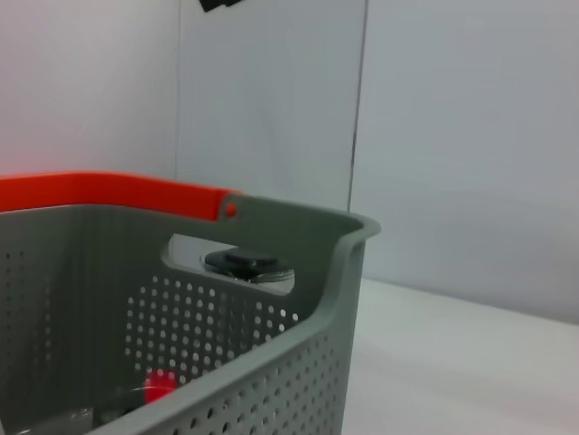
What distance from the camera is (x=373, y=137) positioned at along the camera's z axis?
92.7cm

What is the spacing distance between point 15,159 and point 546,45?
2.073 ft

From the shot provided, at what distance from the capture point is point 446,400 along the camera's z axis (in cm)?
60.7

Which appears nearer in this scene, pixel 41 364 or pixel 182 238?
pixel 41 364

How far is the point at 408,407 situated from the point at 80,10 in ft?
1.353

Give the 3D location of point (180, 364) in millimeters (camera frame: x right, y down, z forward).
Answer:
(-80, 108, 502)

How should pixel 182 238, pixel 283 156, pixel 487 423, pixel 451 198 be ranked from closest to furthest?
1. pixel 487 423
2. pixel 182 238
3. pixel 283 156
4. pixel 451 198

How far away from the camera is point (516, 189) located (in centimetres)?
86.7

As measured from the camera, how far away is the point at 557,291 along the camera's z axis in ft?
2.850

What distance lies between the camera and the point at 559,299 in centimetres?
86.9

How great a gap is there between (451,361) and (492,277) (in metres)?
0.237

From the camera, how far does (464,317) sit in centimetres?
83.1

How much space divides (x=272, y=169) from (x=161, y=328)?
308 millimetres

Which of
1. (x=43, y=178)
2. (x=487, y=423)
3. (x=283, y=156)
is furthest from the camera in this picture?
(x=283, y=156)

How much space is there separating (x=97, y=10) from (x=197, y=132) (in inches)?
6.32

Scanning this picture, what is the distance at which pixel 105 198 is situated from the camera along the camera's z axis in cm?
50.6

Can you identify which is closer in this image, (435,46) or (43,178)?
(43,178)

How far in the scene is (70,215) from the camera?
1.626ft

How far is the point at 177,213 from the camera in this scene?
492 millimetres

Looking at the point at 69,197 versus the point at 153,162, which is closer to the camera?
the point at 69,197

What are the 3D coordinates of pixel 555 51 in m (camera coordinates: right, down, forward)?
(0.316, -0.198, 0.824)

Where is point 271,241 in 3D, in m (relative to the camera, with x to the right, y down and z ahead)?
(-0.012, 0.016, 0.456)

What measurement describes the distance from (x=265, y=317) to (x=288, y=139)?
1.197ft
